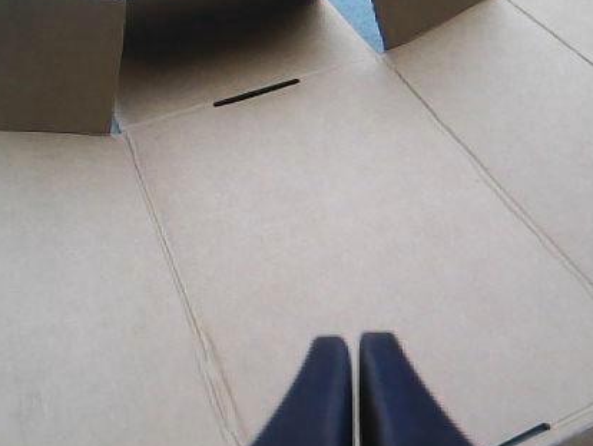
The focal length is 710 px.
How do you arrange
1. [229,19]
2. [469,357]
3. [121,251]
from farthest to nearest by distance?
[229,19]
[121,251]
[469,357]

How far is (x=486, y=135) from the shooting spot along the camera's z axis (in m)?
0.420

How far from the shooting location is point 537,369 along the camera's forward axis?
0.308 meters

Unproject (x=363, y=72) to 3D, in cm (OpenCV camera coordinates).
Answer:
(4.6, -10.3, 48.0)

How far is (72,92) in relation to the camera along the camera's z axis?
1.443 feet

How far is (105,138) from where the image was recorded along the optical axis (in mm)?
459

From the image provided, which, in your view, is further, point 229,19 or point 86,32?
point 229,19

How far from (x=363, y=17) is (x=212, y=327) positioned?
0.954ft

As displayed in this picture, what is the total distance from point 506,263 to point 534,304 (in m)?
0.028

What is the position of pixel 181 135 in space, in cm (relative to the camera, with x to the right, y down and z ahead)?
(-7.3, -5.6, 45.4)

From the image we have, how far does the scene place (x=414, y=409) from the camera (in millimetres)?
90

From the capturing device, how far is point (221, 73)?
496 mm

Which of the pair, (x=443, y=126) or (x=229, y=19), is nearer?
(x=443, y=126)

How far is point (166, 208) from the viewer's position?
40.8 cm

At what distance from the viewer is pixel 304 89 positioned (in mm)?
473

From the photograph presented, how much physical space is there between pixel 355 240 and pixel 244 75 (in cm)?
17.6

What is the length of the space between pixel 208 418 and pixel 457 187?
18.3cm

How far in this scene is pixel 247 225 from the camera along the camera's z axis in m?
0.391

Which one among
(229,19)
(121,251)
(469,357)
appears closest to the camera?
(469,357)

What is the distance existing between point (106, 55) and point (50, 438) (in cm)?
22.7

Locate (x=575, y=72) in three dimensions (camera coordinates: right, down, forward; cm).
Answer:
(18.3, -9.9, 45.3)

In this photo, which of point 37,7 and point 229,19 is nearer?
point 37,7

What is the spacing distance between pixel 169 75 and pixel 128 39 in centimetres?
3.9
